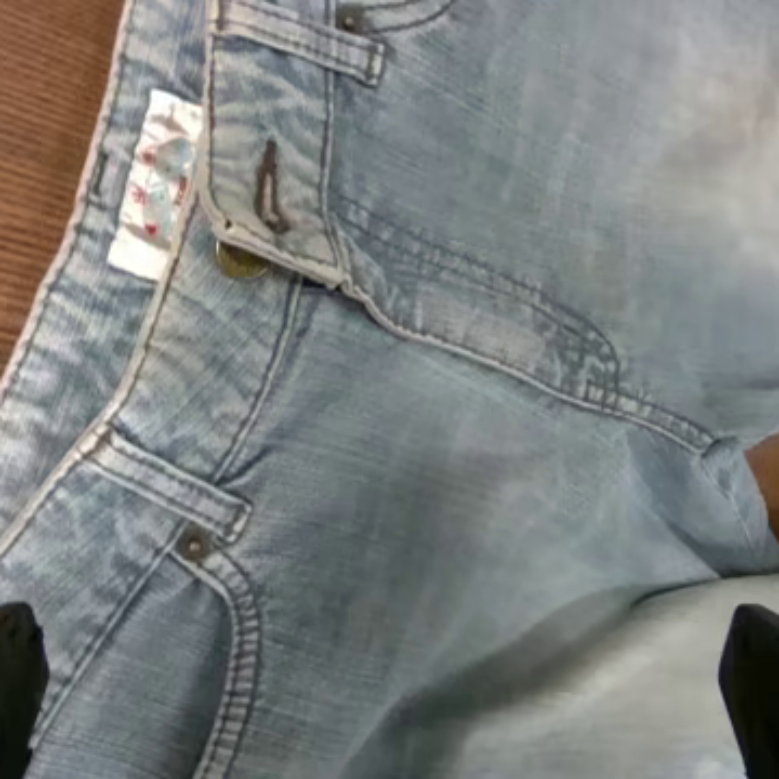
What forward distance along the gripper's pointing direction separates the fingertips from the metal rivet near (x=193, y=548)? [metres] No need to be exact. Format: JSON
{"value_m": 0.10}
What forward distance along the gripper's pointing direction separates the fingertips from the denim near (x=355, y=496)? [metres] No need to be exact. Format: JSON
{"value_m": 0.13}
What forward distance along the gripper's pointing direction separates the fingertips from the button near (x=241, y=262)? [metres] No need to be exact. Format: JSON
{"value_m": 0.13}
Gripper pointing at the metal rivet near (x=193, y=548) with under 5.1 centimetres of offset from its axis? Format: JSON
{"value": false}
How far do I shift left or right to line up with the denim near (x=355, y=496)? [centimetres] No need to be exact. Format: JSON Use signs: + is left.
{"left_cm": 1}
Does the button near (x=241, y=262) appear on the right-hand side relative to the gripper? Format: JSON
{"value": false}
